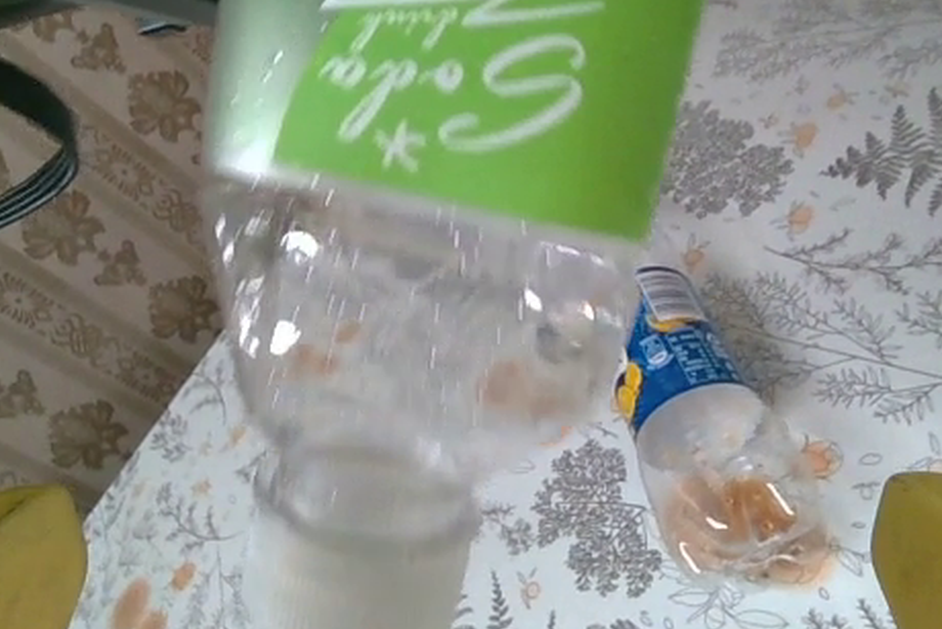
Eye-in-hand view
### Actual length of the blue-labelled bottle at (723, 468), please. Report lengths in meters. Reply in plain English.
Looks like 0.146 metres.

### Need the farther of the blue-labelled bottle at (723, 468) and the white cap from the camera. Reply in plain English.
The blue-labelled bottle is further away.

